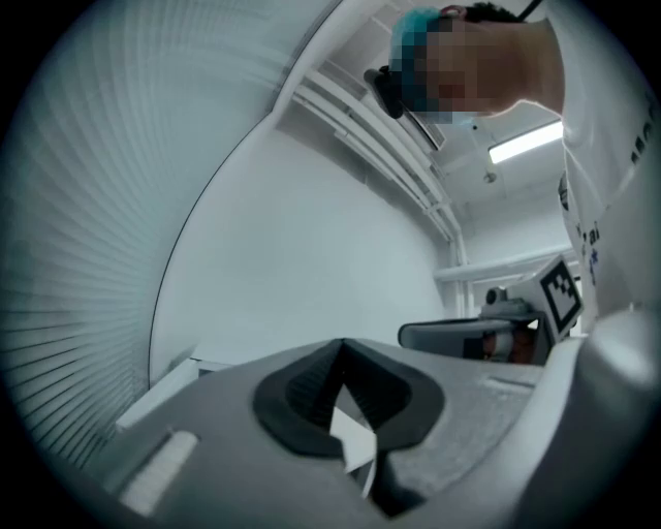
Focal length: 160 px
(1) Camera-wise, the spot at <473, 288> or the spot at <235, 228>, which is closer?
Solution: The spot at <235, 228>.
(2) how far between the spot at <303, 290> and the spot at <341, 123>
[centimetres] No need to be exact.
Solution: Approx. 145cm.
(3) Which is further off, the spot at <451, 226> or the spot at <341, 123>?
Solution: The spot at <451, 226>.
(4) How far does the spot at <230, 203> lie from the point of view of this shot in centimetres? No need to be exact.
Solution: Approx. 82cm.
